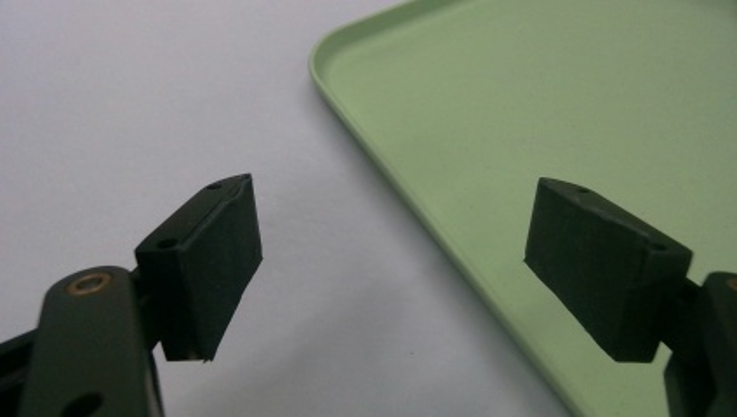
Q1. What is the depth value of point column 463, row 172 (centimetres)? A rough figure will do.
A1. About 17 cm

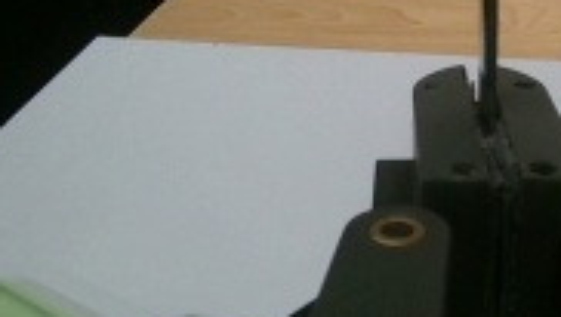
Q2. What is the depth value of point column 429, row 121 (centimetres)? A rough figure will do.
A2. About 9 cm

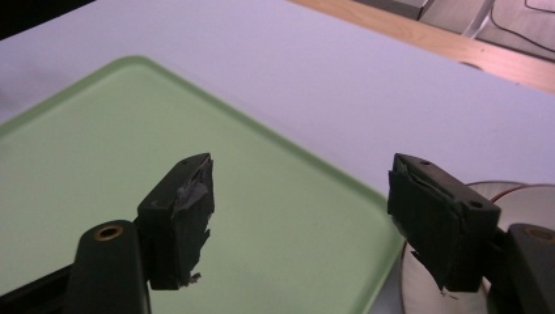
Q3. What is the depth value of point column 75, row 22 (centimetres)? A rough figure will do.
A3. About 44 cm

